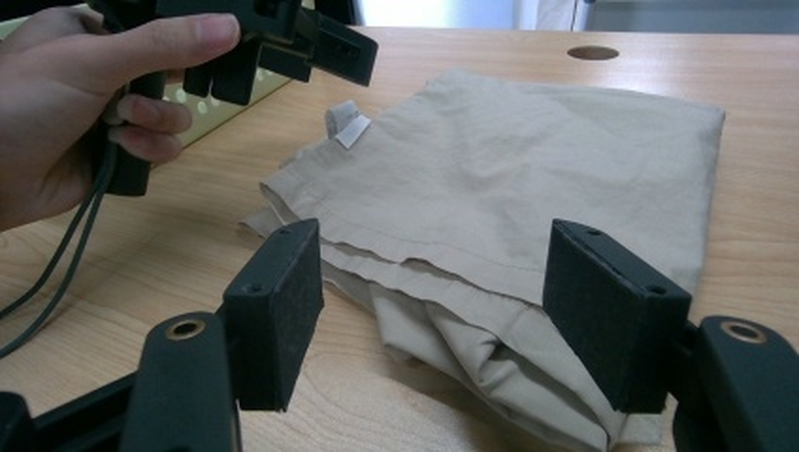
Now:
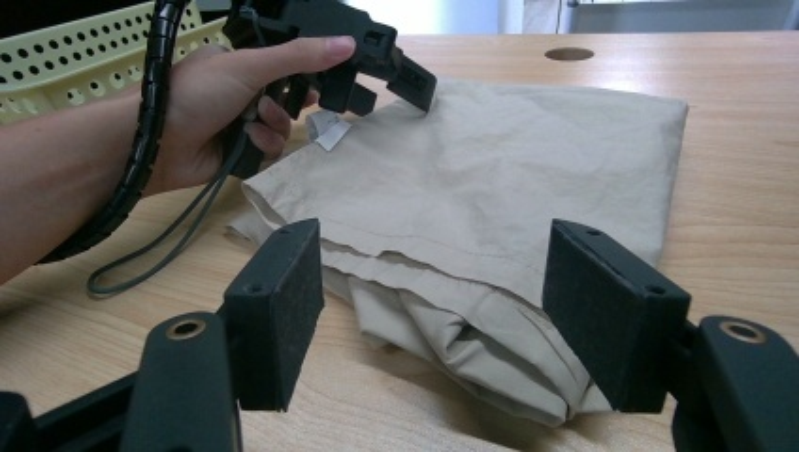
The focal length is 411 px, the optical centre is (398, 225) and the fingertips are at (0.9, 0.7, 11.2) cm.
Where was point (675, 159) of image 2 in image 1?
[713, 169]
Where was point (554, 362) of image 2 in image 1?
[593, 388]
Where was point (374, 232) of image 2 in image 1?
[396, 237]
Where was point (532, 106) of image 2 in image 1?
[560, 108]
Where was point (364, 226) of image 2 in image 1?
[386, 230]
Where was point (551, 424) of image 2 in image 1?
out of view
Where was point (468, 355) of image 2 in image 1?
[502, 377]
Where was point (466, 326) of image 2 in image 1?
[499, 345]
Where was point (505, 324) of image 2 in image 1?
[542, 345]
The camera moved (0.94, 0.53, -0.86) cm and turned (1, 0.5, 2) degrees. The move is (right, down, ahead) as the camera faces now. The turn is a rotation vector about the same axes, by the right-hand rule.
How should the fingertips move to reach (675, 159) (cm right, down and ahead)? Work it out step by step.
Match in image 1: (713, 169)
Lens distortion: small
Corrected for the turn = (713, 169) rotated by (-1, -0.5, -2) degrees = (705, 166)
Disparity in x = 705 - 675 = 30 px
Pixels from centre = 705 - 398 = 307 px
Depth = (focal length * move right - pixels from centre * move ahead) / disparity = (411 * 0.94 - 307 * (-0.86)) / 30 = (386.34 - (-264.02)) / 30 = 650.36 / 30 = 21.7 cm
Right of the camera ≈ 14.8 cm
Down from the camera ≈ -3.5 cm
From the fingertips = (right, down, depth) - fingertips = (14.8, -3.5, 21.7) - (0.9, 0.7, 11.2) = (13.9, -4.2, 10.5) cm
Between the fingers? no
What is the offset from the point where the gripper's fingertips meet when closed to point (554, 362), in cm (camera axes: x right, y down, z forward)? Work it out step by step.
Match in image 1: (593, 388)
Lens distortion: small
Corrected for the turn = (593, 388) rotated by (-1, -0.5, -2) degrees = (596, 389)
Disparity in x = 596 - 554 = 42 px
Pixels from centre = 596 - 398 = 198 px
Depth = (focal length * move right - pixels from centre * move ahead) / disparity = (411 * 0.94 - 198 * (-0.86)) / 42 = (386.34 - (-170.28)) / 42 = 556.62 / 42 = 13.3 cm
Right of the camera = (x - centre x) * depth / focal length = (554 - 398) * 13.3 / 411 = 5.0 cm
Down from the camera = (y - centre y) * depth / focal length = (362 - 225) * 13.3 / 411 = 4.4 cm
From the fingertips = (right, down, depth) - fingertips = (5.0, 4.4, 13.3) - (0.9, 0.7, 11.2) = (4.1, 3.7, 2.1) cm
Between the fingers? no
